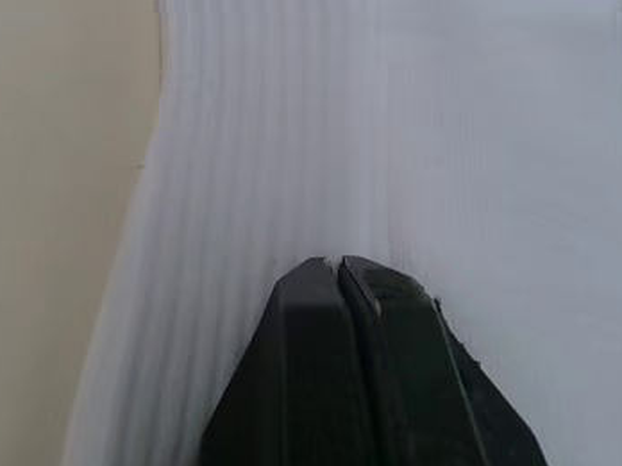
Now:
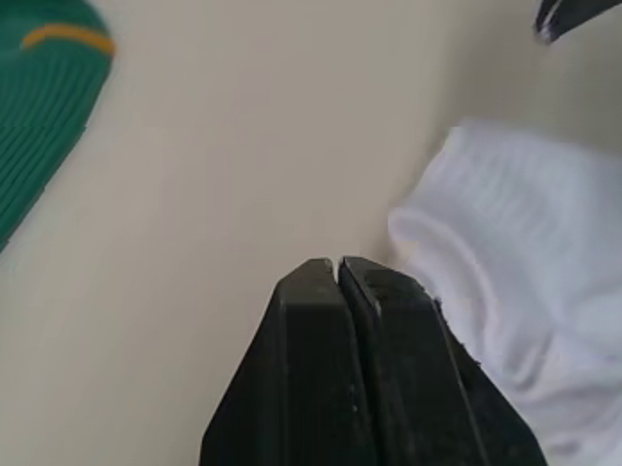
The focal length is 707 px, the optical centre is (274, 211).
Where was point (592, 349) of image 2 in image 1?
hidden
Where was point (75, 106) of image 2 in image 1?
out of view
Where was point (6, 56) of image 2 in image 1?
out of view
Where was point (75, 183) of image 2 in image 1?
out of view
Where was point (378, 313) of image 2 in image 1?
on the gripper
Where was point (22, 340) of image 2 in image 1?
out of view
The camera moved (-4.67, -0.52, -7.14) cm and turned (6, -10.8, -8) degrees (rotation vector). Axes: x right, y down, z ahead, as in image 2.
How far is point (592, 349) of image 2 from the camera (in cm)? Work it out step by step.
Same point in image 1: hidden, so can't triangulate
Depth by eye ≈ 18.6 cm
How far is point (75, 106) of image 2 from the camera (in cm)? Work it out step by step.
Same point in image 1: out of view, so can't triangulate
Depth by eye ≈ 25.9 cm
